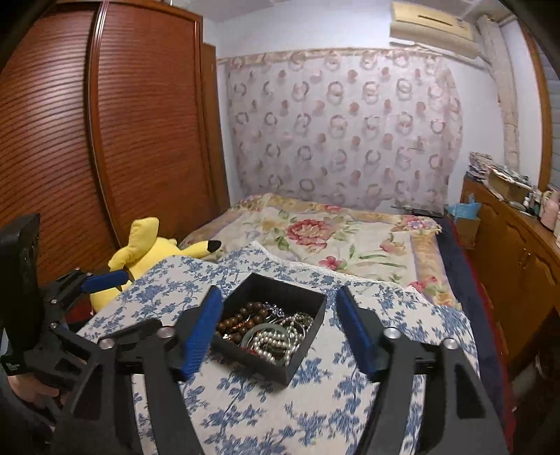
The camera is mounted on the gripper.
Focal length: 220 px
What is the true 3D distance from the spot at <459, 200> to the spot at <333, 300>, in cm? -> 212 cm
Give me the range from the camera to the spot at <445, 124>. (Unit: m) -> 1.29 m
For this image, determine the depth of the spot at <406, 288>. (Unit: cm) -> 71 cm
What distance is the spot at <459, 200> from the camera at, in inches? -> 61 in
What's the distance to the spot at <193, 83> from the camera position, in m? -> 0.98 m
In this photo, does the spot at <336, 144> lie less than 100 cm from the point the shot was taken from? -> no
